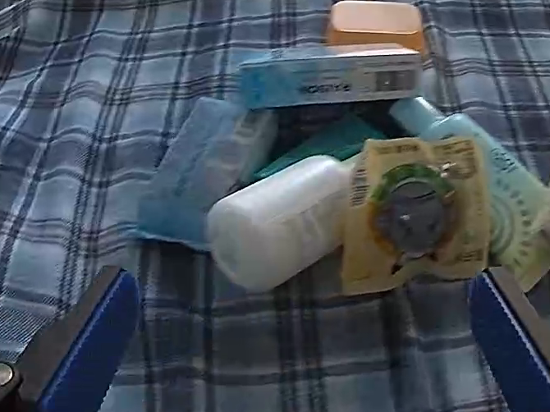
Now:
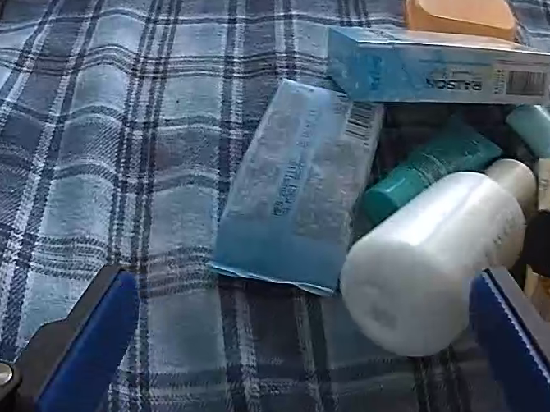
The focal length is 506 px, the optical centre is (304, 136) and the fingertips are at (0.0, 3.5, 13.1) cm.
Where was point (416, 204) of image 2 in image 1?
[263, 182]
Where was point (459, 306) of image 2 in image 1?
[276, 254]
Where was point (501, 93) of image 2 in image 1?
[370, 91]
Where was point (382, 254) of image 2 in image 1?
[218, 217]
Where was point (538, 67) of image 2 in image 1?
[401, 66]
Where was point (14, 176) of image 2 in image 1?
[14, 180]
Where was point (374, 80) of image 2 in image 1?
[257, 91]
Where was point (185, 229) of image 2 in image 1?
[124, 209]
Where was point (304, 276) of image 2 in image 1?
[192, 237]
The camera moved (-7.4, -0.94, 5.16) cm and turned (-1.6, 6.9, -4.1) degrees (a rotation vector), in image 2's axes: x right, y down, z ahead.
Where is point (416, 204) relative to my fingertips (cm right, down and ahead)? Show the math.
Match in image 1: (263, 182)
Lens distortion: small
With the camera's turn undone = (263, 182) rotated by (1.6, -6.9, 4.1) degrees = (198, 163)
Disparity in x = 198 − 416 = -218 px
Pixels from centre = 198 − 304 = -106 px
Depth = (focal length × move right − pixels from centre × move ahead) ÷ disparity = (506 × (-7.4) − (-106) × 5.16) ÷ (-218) = (-3744.4 − (-546.96)) ÷ (-218) = -3197.44 ÷ (-218) = 14.7 cm
Right of the camera = (x − centre x) × depth ÷ focal length = (416 − 304) × 14.7 ÷ 506 = 3.3 cm
Down from the camera = (y − centre y) × depth ÷ focal length = (204 − 136) × 14.7 ÷ 506 = 2.0 cm
Offset = (right, down, depth) − fingertips = (3.3, 2.0, 14.7) − (0.0, 3.5, 13.1) = (3.3, -1.5, 1.6) cm
Between the fingers? no
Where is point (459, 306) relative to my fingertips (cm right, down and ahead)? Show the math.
Match in image 1: (276, 254)
Lens distortion: significant, but it mostly cancels in the depth
With the camera's turn undone = (276, 254) rotated by (1.6, -6.9, 4.1) degrees = (207, 236)
Disparity in x = 207 − 459 = -252 px
Pixels from centre = 207 − 304 = -97 px
Depth = (focal length × move right − pixels from centre × move ahead) ÷ disparity = (506 × (-7.4) − (-97) × 5.16) ÷ (-252) = (-3744.4 − (-500.52)) ÷ (-252) = -3243.88 ÷ (-252) = 12.9 cm
Right of the camera ≈ 4.3 cm
Down from the camera ≈ 4.7 cm
Offset = (right, down, depth) − fingertips = (4.3, 4.7, 12.9) − (0.0, 3.5, 13.1) = (4.3, 1.2, -0.2) cm
Between the fingers? maybe
